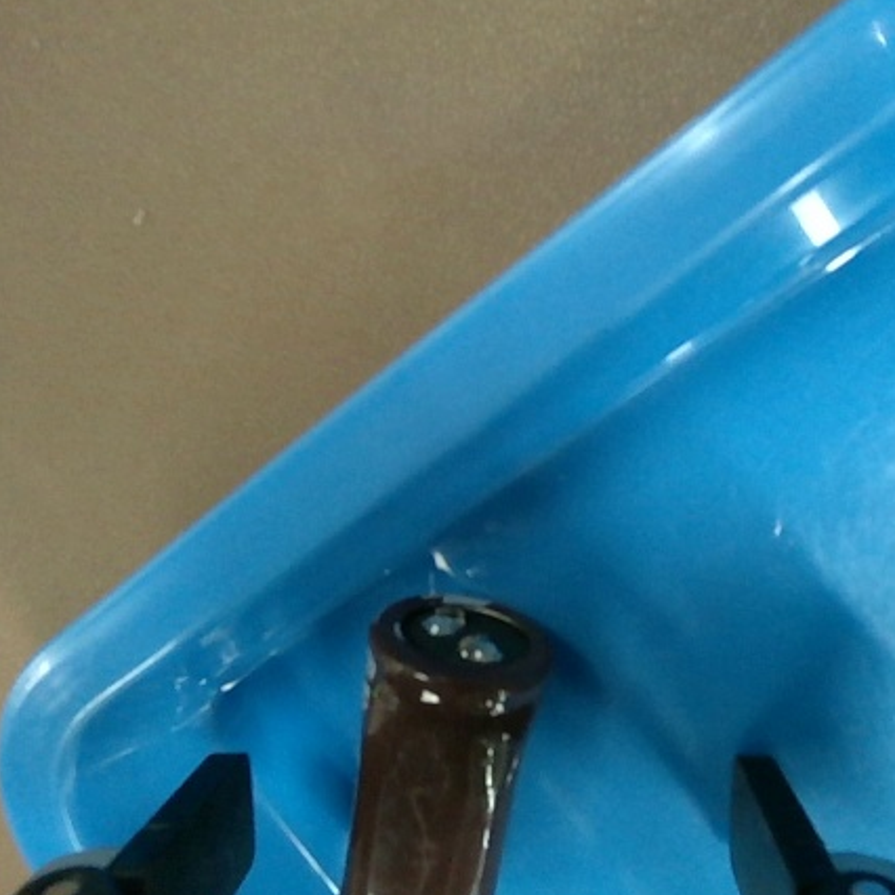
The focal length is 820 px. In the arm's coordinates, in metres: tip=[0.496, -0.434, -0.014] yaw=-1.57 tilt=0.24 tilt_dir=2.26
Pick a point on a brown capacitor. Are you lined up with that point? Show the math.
Brown capacitor: at (440, 795)
Spot straight below the gripper: (491, 802)
Offset right in the image ≈ 0.002 m
Offset up in the image ≈ 0.025 m
Image right, in the arm's axes = (cos(yaw), sin(yaw)) = (cos(-1.57), sin(-1.57)) = (0.001, -1.000)
Image up, in the arm's axes = (-sin(yaw), cos(yaw)) = (1.000, 0.001)
Move = offset right × image right + offset up × image up = 0.002 × (0.001, -1.000) + 0.025 × (1.000, 0.001) = (0.025, -0.002) m
Goal = tip + move = (0.496, -0.434) + (0.025, -0.002) = (0.521, -0.436) m
Distance to move = √(0.025² + (-0.002)²) = 0.025 m
Lined up (within 0.02 m)? 0.025 ≥ 0.02, so no
